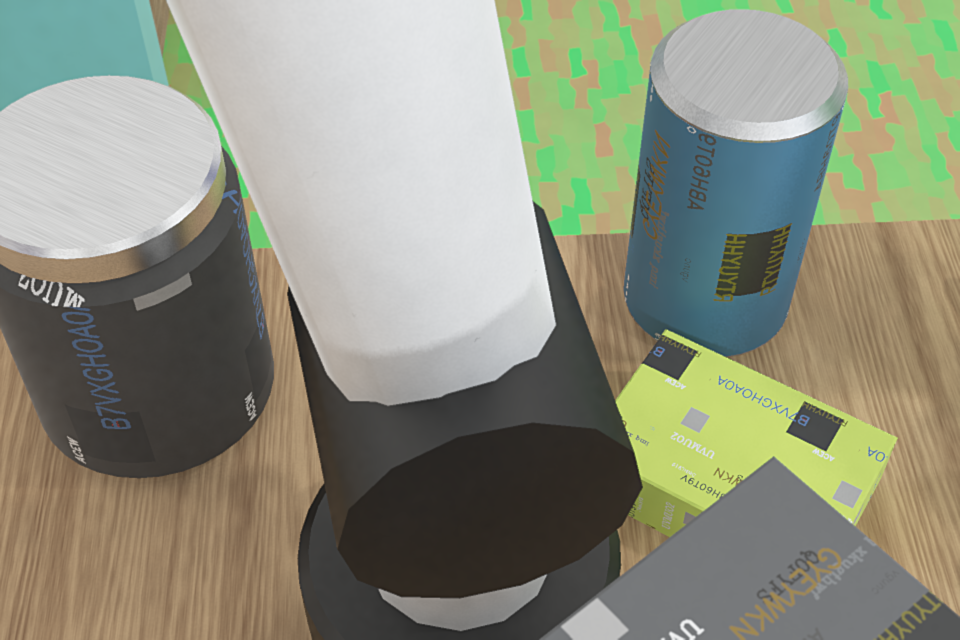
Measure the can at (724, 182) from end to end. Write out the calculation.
True span: about 12.4 cm
Edges: (689, 339), (764, 12)
Span in the image = sqrt((764 - 689)^2 + (339 - 12)^2) = 335 px
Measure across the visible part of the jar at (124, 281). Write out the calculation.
True span: about 14.1 cm
Edges: (86, 78), (162, 475)
Span in the image = sqrt((162 - 86)^2 + (475 - 78)^2) = 404 px
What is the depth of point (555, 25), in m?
2.148
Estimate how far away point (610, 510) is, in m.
0.361
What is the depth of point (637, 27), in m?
2.144
